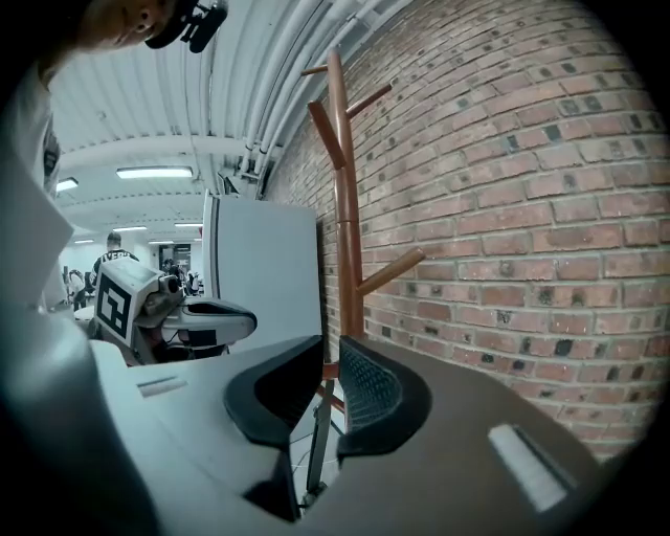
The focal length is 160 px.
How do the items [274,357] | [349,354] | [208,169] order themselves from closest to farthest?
[274,357]
[349,354]
[208,169]

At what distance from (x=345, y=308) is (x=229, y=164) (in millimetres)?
3160

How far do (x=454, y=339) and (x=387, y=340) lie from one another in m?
0.257

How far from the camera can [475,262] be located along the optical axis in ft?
1.025

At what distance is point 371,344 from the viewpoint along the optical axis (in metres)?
0.093

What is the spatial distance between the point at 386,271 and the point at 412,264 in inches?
1.21

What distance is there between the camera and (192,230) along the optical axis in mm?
3616

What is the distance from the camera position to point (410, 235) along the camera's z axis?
1.524ft

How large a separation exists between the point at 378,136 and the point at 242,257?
762 mm

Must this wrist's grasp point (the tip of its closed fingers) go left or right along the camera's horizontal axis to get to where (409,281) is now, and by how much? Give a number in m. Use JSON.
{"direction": "right", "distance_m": 0.247}

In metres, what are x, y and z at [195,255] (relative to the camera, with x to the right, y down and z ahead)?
(-4.288, -0.204, 3.885)

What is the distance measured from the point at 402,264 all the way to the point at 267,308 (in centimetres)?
68.2

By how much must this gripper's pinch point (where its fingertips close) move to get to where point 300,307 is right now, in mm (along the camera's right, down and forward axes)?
(-170, 177, 677)

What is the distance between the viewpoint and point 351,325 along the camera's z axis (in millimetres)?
196

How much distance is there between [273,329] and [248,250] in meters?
0.386

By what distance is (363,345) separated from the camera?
93 millimetres

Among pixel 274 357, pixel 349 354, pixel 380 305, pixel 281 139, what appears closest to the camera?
pixel 274 357

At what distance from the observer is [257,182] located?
230.3 cm

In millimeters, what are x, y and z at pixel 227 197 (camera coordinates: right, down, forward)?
(-474, -288, 586)

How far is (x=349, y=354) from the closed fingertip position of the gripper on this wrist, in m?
0.022

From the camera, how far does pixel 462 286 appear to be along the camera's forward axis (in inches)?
13.50

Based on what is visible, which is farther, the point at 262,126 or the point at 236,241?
the point at 262,126

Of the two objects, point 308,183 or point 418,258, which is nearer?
point 418,258

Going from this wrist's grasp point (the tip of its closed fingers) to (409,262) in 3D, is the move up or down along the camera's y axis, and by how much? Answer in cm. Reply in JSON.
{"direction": "up", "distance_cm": 5.3}

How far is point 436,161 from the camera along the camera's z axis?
36.5 cm

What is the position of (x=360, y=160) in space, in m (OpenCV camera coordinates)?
(0.111, -0.451, 0.621)

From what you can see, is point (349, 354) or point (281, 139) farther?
point (281, 139)
